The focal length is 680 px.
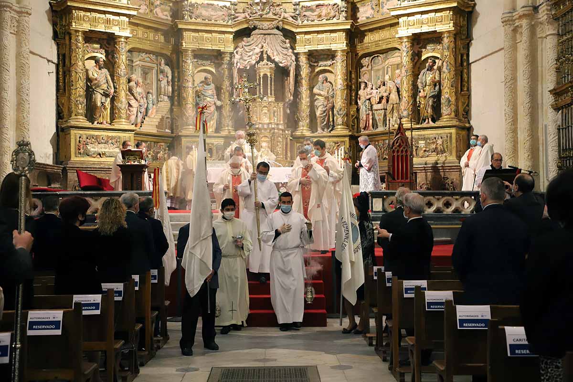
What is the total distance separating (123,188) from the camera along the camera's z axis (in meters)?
13.6

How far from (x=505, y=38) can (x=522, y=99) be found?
168 cm

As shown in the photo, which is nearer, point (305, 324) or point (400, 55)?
point (305, 324)

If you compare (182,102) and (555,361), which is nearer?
(555,361)

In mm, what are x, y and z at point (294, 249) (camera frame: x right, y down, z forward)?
(119, 890, 10195)

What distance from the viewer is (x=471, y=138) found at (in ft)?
56.7

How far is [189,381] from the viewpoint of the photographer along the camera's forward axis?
689 centimetres

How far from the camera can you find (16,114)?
52.2ft

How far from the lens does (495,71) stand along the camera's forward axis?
1762cm

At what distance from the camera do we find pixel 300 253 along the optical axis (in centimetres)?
1024

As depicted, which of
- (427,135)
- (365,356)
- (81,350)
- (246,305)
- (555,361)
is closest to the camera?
(555,361)

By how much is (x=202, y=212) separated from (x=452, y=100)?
11555 mm

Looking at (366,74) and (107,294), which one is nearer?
(107,294)

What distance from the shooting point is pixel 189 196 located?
18844 mm

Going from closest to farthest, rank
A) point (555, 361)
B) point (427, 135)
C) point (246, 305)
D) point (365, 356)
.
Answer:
1. point (555, 361)
2. point (365, 356)
3. point (246, 305)
4. point (427, 135)

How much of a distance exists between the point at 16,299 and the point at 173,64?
17.2 meters

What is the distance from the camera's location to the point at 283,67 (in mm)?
21031

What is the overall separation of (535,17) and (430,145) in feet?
13.9

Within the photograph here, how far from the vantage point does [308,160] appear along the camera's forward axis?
13.6 meters

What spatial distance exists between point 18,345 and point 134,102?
15916 millimetres

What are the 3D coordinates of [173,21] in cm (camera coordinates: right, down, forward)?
(-347, -520, 2070)

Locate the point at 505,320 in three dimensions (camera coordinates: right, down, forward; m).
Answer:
(1.35, 0.80, 4.16)

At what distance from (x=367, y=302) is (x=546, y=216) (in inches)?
119
